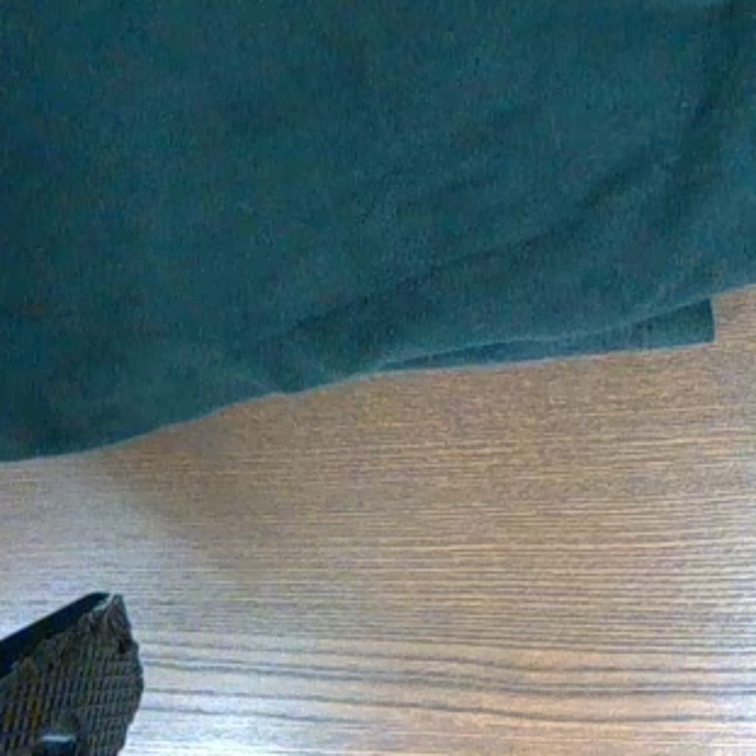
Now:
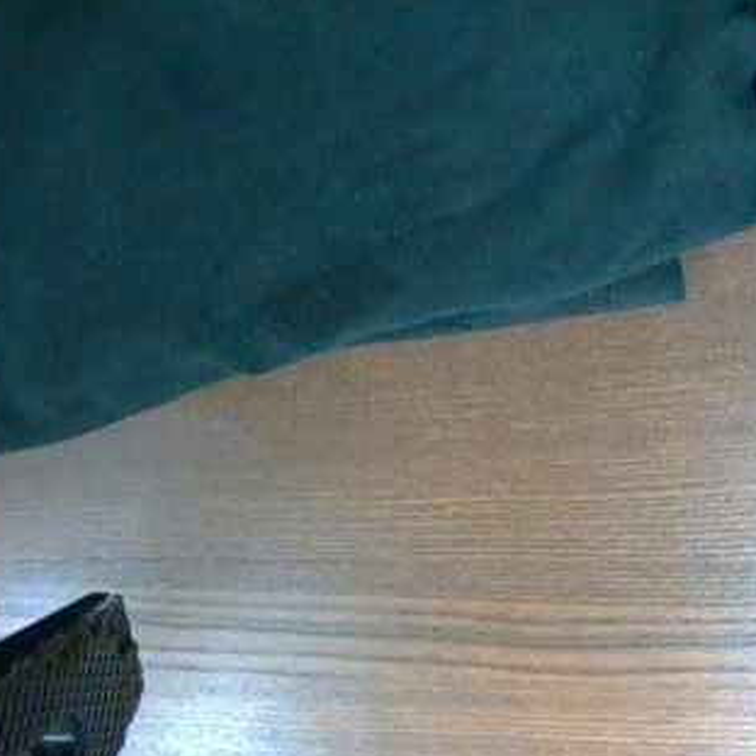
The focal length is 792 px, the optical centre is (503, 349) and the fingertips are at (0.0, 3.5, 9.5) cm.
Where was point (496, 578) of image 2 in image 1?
[500, 625]
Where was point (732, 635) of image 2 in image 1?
[731, 684]
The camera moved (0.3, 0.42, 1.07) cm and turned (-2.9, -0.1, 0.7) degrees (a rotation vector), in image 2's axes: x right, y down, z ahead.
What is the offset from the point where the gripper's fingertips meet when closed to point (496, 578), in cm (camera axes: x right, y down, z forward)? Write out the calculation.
Match in image 1: (500, 625)
Lens distortion: small
Corrected for the turn = (500, 625) rotated by (2.9, 0.1, -0.7) degrees = (504, 581)
Parallax in x = 504 - 496 = 8 px, too small to triangulate
Estimated depth ≈ 28.4 cm
Right of the camera = (x - centre x) * depth / focal length = (496 - 503) * 28.4 / 792 = -0.3 cm
Down from the camera = (y - centre y) * depth / focal length = (578 - 349) * 28.4 / 792 = 8.2 cm
Offset = (right, down, depth) - fingertips = (-0.3, 8.2, 28.4) - (0.0, 3.5, 9.5) = (-0.3, 4.7, 18.9) cm
Between the fingers? no
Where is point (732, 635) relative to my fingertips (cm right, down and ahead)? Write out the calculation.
Match in image 1: (731, 684)
Lens distortion: small
Corrected for the turn = (731, 684) rotated by (2.9, 0.1, -0.7) degrees = (732, 635)
Parallax in x = 732 - 732 = 0 px, too small to triangulate
Estimated depth ≈ 26.9 cm
Right of the camera = (x - centre x) * depth / focal length = (732 - 503) * 26.9 / 792 = 7.8 cm
Down from the camera = (y - centre y) * depth / focal length = (635 - 349) * 26.9 / 792 = 9.7 cm
Offset = (right, down, depth) - fingertips = (7.8, 9.7, 26.9) - (0.0, 3.5, 9.5) = (7.8, 6.2, 17.4) cm
Between the fingers? no
